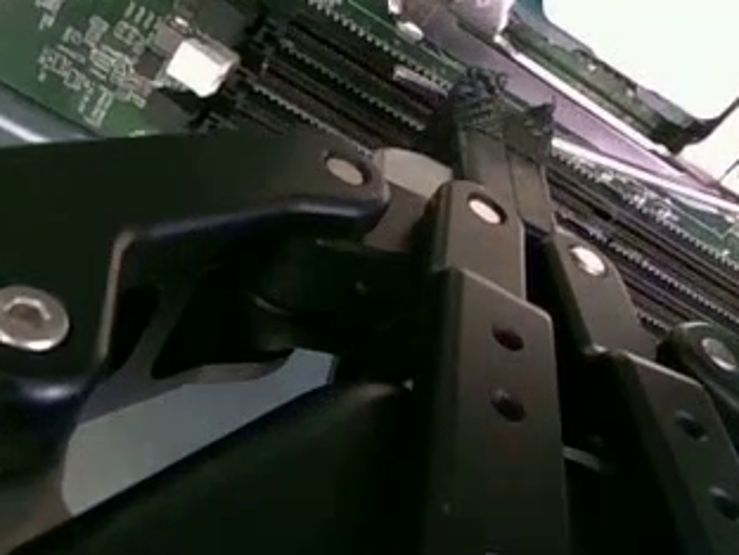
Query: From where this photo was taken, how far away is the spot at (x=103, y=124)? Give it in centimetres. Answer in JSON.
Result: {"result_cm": 17.8}
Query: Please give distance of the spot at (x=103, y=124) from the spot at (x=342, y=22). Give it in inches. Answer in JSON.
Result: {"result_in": 2.0}
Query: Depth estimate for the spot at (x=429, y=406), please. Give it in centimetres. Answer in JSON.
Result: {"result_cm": 8.1}
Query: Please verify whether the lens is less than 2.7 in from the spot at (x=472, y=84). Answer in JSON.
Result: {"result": false}
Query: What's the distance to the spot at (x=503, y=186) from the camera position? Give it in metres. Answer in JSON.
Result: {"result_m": 0.132}
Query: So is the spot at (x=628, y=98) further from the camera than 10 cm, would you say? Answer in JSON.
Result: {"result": true}
